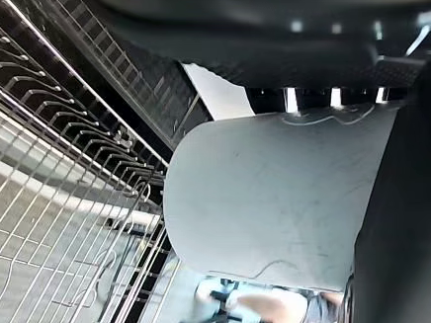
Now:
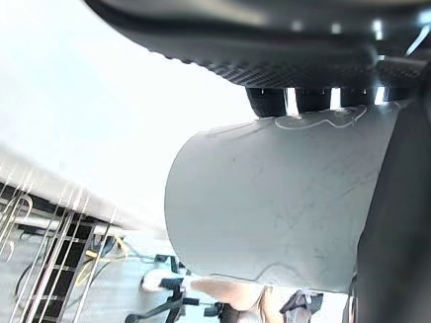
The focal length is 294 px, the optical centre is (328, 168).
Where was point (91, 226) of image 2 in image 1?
hidden
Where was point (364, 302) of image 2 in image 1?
on the gripper
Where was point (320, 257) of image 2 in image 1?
moved
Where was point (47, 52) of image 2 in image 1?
hidden
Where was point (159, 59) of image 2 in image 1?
hidden
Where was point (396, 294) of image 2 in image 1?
on the gripper
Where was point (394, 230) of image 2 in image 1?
on the gripper
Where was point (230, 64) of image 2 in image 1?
on the gripper
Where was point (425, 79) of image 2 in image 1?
on the gripper
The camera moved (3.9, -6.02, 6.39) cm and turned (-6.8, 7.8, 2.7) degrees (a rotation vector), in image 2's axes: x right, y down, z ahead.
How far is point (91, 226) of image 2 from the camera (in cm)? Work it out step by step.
Same point in image 1: hidden, so can't triangulate
Estimated depth ≈ 56.9 cm
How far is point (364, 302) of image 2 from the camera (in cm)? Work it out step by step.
Same point in image 1: it moves with the camera, so can't triangulate
Estimated depth ≈ 6.7 cm
